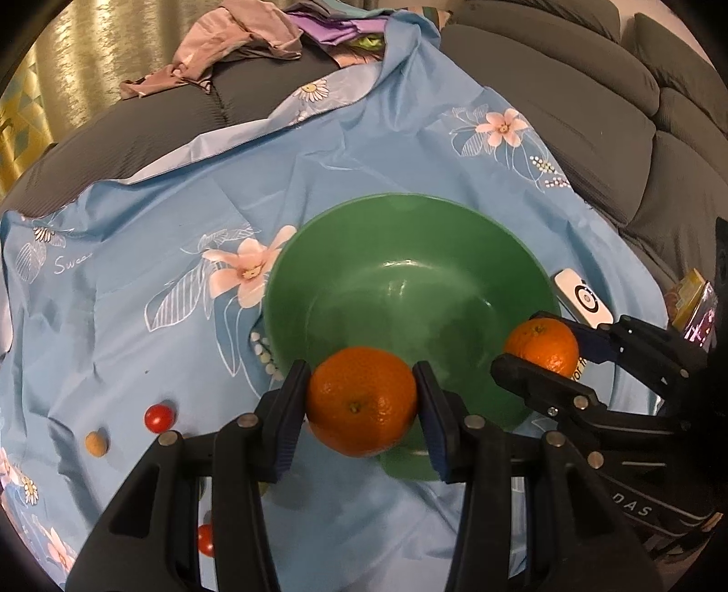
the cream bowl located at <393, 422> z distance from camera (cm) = No cream bowl visible.
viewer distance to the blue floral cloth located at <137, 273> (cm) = 26
